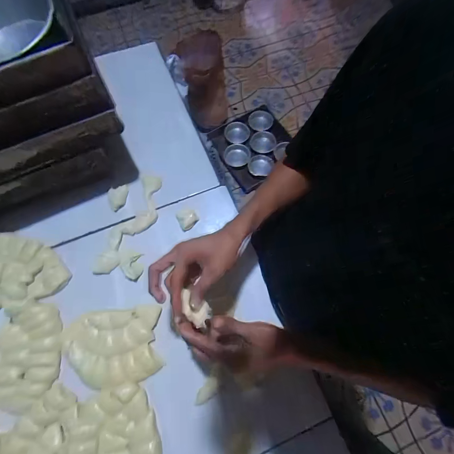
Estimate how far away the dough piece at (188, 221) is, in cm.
56.3
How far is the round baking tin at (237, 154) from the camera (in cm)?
162.8
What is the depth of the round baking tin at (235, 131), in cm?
166.6
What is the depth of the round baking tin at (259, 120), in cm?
169.2
